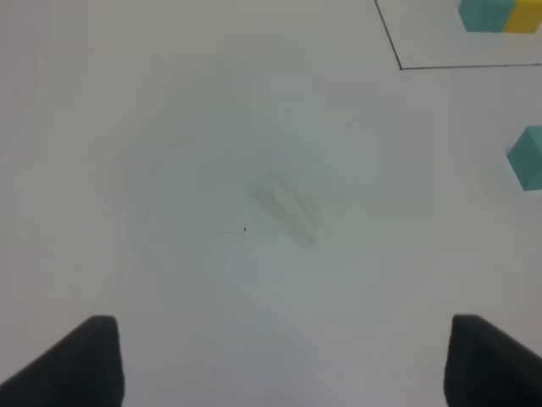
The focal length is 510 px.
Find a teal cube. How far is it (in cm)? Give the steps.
Position in the image: (530, 158)
Edges: (524, 130), (524, 190)
Size in the image = 190 - 130 = 60 px
Physical size ≈ 5.1 cm
Depth = focal length × physical size / size in the image = 510 × 5.1 / 60 = 43.4 cm
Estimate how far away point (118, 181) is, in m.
0.424
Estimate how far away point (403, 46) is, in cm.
53.9
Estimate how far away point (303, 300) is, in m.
0.373
